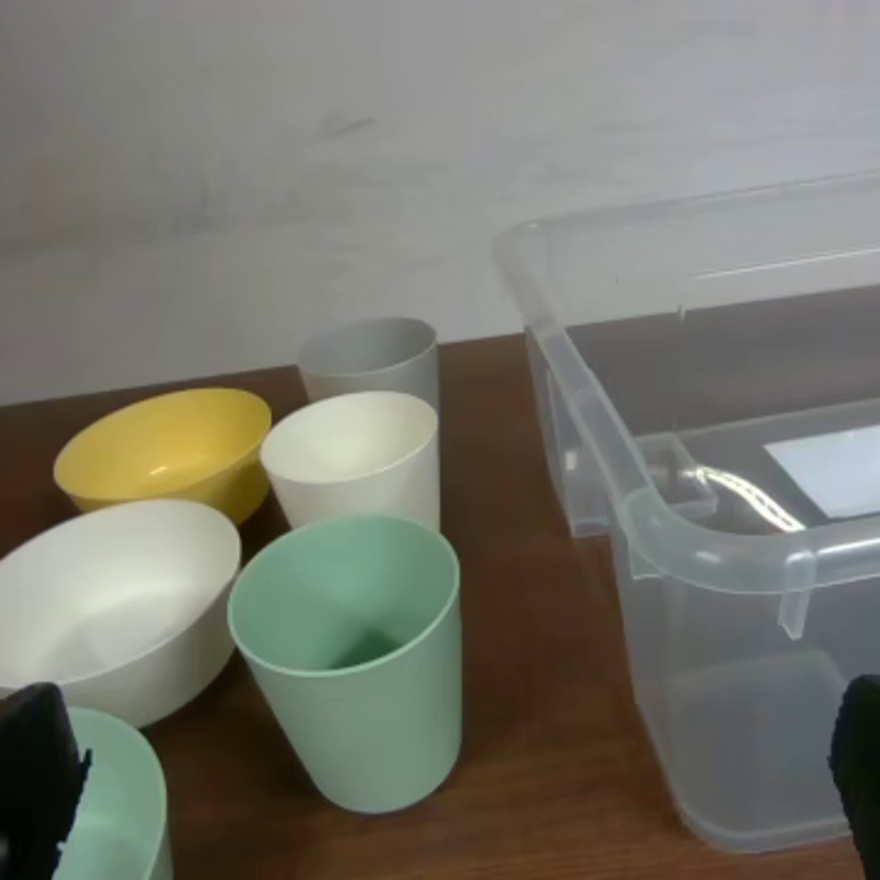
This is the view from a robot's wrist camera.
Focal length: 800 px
open gripper how much for the green cup at pixel (345, 619) (centimeters)?

6.2cm

depth from camera for the green cup at pixel (345, 619)
(Unit: centimeters)

29.8cm

What's the overall length of the green cup at pixel (345, 619) (centimeters)?

9.8cm

